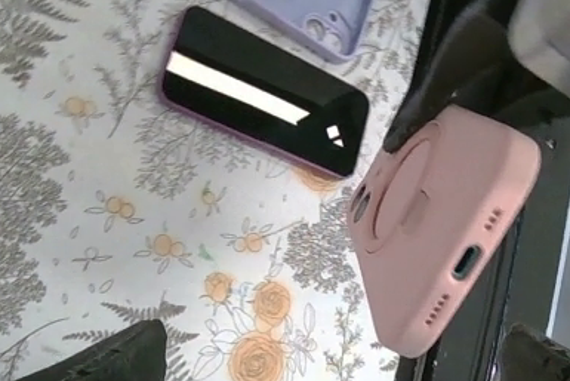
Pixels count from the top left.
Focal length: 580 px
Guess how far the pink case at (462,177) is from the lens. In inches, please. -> 6.8 in
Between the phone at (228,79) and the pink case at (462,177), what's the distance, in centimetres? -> 24.9 cm
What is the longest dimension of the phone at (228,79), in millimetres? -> 143 mm
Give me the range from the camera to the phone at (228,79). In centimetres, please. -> 37.6 cm
